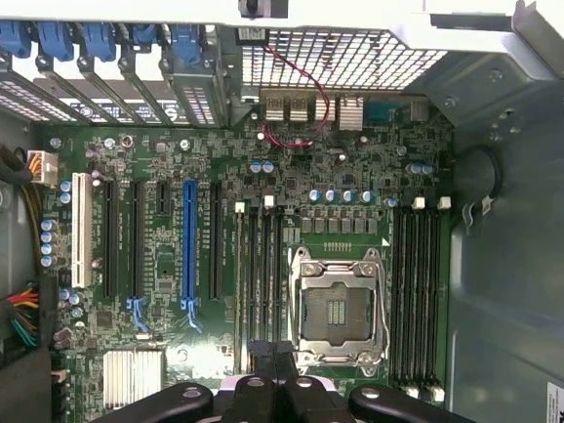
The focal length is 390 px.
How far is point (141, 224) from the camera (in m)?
0.301
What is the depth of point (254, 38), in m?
0.169
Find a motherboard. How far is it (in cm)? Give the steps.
Position in the image: (194, 244)
Opposite edges: (57, 277), (448, 258)
Apparent size = √((448 - 57)² + (277 - 258)²) = 391 px
True size ≈ 31.1 cm
Depth = focal length × true size / apparent size = 390 × 31.1 / 391 = 31.0 cm
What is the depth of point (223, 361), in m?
0.305
